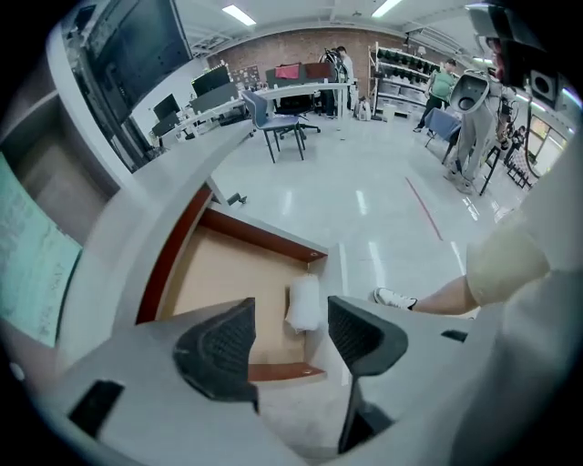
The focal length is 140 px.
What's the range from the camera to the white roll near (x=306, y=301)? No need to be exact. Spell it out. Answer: Two hundred millimetres
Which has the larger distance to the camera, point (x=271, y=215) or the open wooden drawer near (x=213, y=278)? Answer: Point (x=271, y=215)
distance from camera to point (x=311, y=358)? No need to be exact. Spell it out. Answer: One hundred seventy millimetres
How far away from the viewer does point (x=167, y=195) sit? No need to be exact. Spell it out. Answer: Sixty-seven millimetres
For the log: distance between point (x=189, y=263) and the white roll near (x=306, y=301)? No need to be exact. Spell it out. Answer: One hundred seventy-four millimetres
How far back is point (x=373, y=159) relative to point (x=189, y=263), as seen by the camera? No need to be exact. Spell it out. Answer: One thousand two hundred one millimetres
